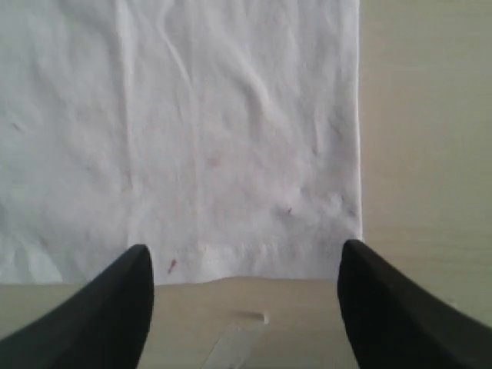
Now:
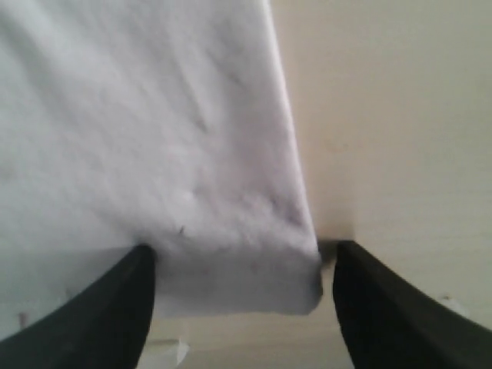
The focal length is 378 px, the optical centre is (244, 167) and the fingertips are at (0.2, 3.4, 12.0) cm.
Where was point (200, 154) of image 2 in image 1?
[310, 168]
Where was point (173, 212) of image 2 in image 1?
[288, 198]
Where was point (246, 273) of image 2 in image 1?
[318, 247]
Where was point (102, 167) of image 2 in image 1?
[261, 167]
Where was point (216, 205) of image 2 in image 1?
[311, 198]
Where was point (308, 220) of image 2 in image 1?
[360, 214]
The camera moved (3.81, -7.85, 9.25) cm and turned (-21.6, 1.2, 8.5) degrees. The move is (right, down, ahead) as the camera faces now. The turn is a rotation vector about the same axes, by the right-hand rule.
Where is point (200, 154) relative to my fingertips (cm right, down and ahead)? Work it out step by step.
Match in image 1: (310, 168)
Lens distortion: small
Corrected for the turn = (310, 168) rotated by (21.6, -1.2, -8.5) degrees = (295, 9)
Disparity in y = 9 - 154 = -145 px
Pixels from centre = 9 - 167 = -158 px
Depth = (focal length * move down - pixels from centre * move ahead) / disparity = (378 * (-7.85) - (-158) * 9.25) / (-145) = (-2967.3 - (-1461.5)) / (-145) = -1505.8 / (-145) = 10.4 cm
Right of the camera = (x - centre x) * depth / focal length = (200 - 244) * 10.4 / 378 = -1.2 cm
Down from the camera = (y - centre y) * depth / focal length = (154 - 167) * 10.4 / 378 = -0.4 cm
From the fingertips = (right, down, depth) - fingertips = (-1.2, -0.4, 10.4) - (0.2, 3.4, 12.0) = (-1.4, -3.8, -1.6) cm
Between the fingers? no
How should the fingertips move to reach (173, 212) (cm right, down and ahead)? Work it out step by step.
Match in image 1: (288, 198)
Lens distortion: small
Corrected for the turn = (288, 198) rotated by (21.6, -1.2, -8.5) degrees = (275, 46)
Disparity in y = 46 - 212 = -166 px
Pixels from centre = 46 - 167 = -121 px
Depth = (focal length * move down - pixels from centre * move ahead) / disparity = (378 * (-7.85) - (-121) * 9.25) / (-166) = (-2967.3 - (-1119.25)) / (-166) = -1848.05 / (-166) = 11.1 cm
Right of the camera = (x - centre x) * depth / focal length = (173 - 244) * 11.1 / 378 = -2.1 cm
Down from the camera = (y - centre y) * depth / focal length = (212 - 167) * 11.1 / 378 = 1.3 cm
From the fingertips = (right, down, depth) - fingertips = (-2.1, 1.3, 11.1) - (0.2, 3.4, 12.0) = (-2.3, -2.1, -0.9) cm
Between the fingers? no
